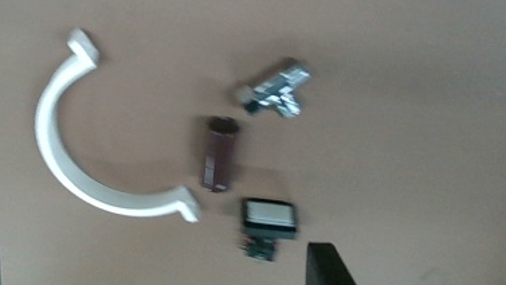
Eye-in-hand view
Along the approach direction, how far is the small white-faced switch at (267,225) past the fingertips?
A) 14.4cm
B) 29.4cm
B)
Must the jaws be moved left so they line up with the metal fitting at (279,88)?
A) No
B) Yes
A)
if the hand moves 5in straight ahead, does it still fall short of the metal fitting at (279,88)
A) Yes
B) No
A)
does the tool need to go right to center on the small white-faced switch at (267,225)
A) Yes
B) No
A)
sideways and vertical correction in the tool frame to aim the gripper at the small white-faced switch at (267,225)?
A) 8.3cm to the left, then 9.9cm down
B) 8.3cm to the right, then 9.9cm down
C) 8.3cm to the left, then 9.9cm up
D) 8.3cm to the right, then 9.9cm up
B)
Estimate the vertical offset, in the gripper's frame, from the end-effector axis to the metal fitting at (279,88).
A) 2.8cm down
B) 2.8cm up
B)
